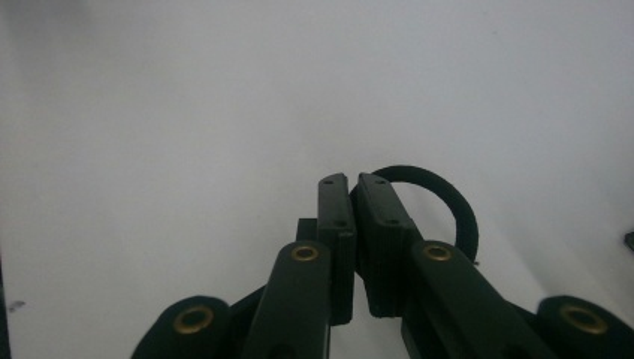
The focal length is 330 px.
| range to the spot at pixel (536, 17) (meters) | 0.227 |
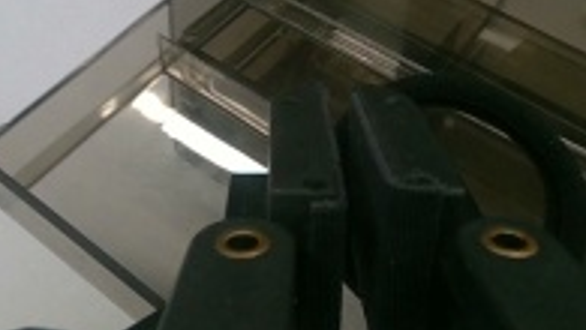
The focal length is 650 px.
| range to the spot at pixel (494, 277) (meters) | 0.067 |
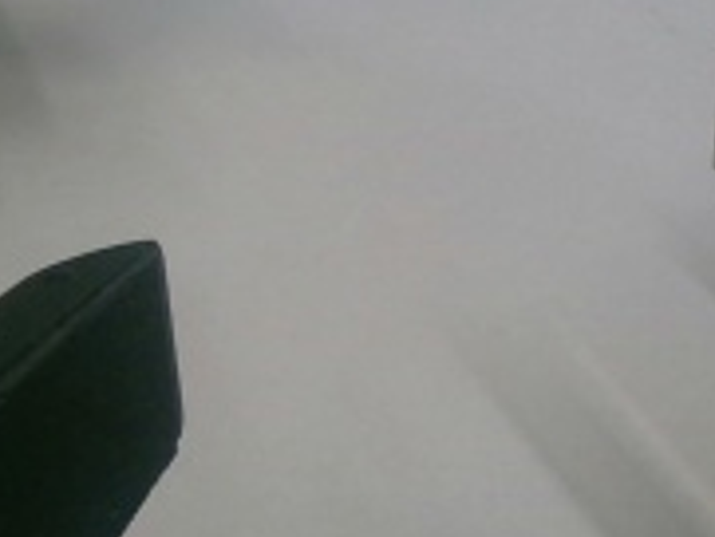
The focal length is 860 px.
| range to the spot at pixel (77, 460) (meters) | 0.078 |
